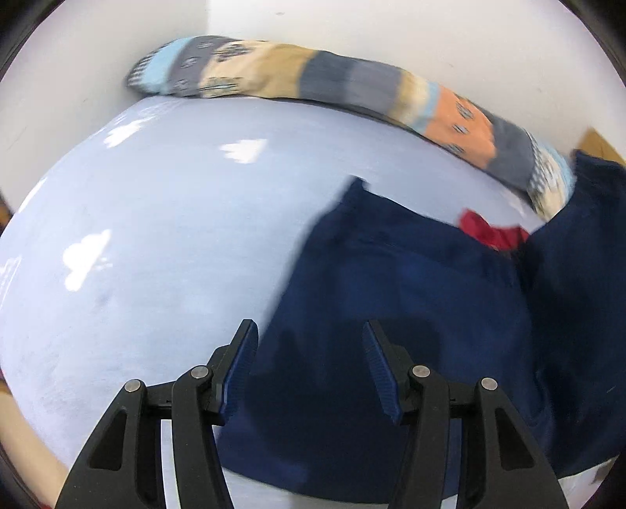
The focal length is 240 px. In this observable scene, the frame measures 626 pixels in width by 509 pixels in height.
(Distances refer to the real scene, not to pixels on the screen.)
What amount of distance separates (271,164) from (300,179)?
0.184ft

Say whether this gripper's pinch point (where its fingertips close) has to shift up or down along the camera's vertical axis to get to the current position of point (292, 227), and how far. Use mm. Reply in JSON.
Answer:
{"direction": "up", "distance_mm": 76}

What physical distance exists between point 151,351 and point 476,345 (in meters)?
0.320

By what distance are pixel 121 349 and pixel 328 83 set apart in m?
0.599

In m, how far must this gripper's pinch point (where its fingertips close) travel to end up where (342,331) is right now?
0.071

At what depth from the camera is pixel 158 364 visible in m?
0.172

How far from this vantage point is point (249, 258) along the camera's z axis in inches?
9.67

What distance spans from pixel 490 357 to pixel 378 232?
0.621 feet

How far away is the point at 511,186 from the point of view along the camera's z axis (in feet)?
1.510

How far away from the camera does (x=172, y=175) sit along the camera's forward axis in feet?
1.028

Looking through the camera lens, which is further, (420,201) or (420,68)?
(420,68)

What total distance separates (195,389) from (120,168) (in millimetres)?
463

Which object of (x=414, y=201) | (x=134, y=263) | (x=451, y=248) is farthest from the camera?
(x=414, y=201)

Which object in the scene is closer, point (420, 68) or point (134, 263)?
point (134, 263)

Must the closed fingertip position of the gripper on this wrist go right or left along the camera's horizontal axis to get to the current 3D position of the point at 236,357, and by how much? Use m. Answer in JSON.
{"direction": "left", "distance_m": 0.028}

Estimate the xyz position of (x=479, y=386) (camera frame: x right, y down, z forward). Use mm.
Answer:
(59, 43, 61)

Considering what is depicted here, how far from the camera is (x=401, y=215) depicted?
0.272 metres

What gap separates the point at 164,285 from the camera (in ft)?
0.708

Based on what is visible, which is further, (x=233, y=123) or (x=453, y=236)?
(x=233, y=123)

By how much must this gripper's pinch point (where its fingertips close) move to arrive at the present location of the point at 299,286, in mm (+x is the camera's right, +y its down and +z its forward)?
(-10, -15, 82)

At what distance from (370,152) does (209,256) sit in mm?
333

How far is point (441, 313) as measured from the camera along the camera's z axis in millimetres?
215

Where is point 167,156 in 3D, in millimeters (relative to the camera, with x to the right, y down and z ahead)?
(-256, -191, 343)

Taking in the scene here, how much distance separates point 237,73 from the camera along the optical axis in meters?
0.448

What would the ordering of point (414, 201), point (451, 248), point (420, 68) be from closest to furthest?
point (451, 248), point (414, 201), point (420, 68)

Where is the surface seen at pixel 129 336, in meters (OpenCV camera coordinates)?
(-0.178, 0.072, 0.179)

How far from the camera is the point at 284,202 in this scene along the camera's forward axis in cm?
29.8
